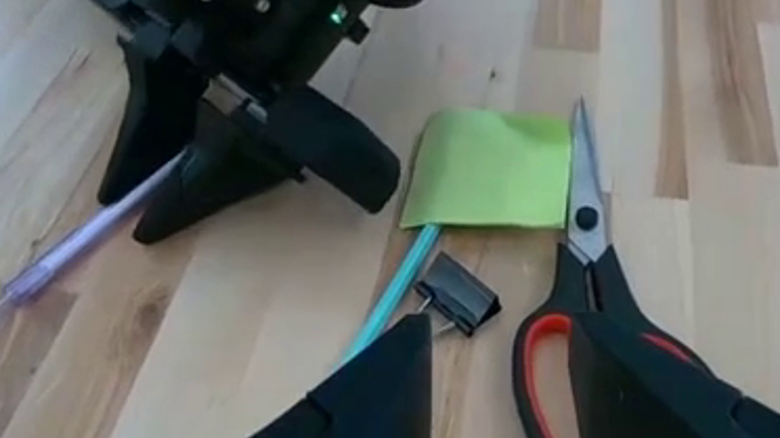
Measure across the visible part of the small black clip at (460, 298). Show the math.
Physical size ≈ 3.2 cm
Edge pixels: (429, 272), (485, 319)
Size in the image = √((485 - 429)² + (319 - 272)²) = 73 px
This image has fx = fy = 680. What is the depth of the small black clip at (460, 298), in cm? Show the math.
Distance from the camera = focal length × physical size / size in the image = 680 × 3.2 / 73 = 29.8 cm
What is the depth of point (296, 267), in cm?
30.6
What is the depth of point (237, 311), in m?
0.29
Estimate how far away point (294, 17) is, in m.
0.27
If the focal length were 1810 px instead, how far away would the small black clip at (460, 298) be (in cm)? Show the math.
Distance from the camera = focal length × physical size / size in the image = 1810 × 3.2 / 73 = 79.3 cm
